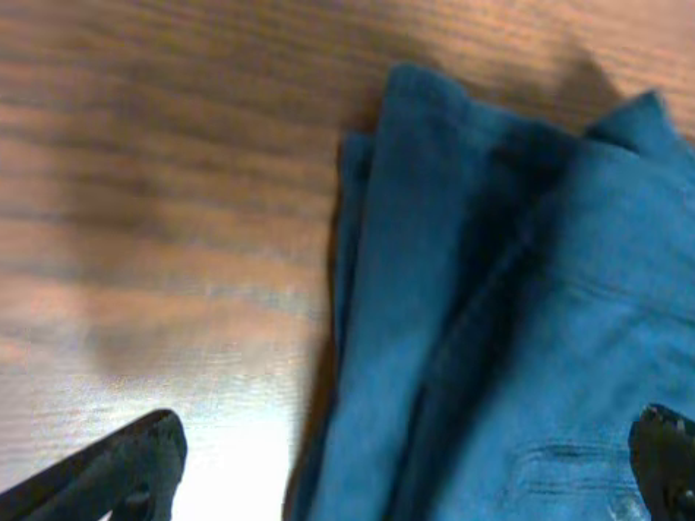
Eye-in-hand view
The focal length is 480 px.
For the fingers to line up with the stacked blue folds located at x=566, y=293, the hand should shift 62 mm right.
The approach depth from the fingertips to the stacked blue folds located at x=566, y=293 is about 91 mm.
